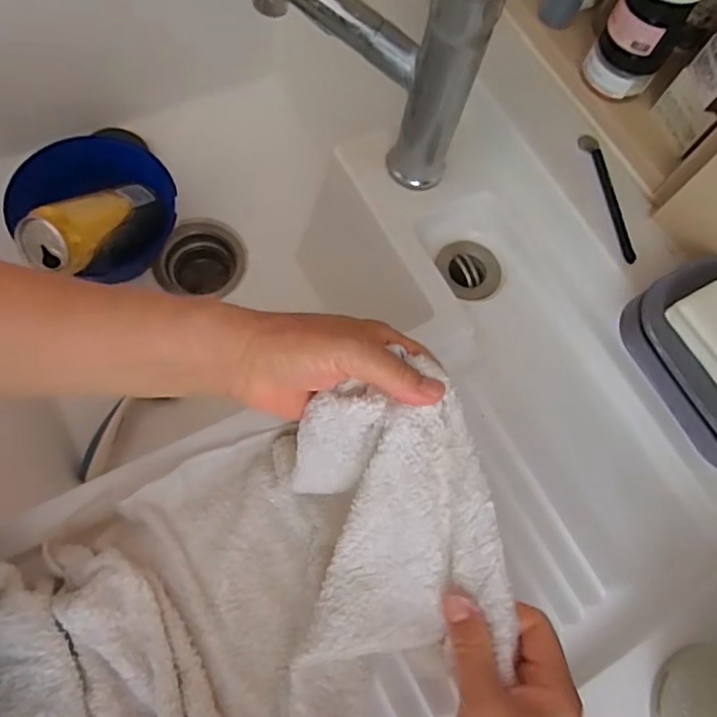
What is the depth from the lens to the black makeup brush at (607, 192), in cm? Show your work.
Edge pixels: (584, 134), (635, 261)
True span parallel to the image plane ≈ 11.1 cm
Span in the image = √((635 − 584)² + (261 − 134)²) = 137 px
Focal length ≈ 570 px
Depth = focal length × true span / span in the image = 570 × 11.1 / 137 = 46.2 cm
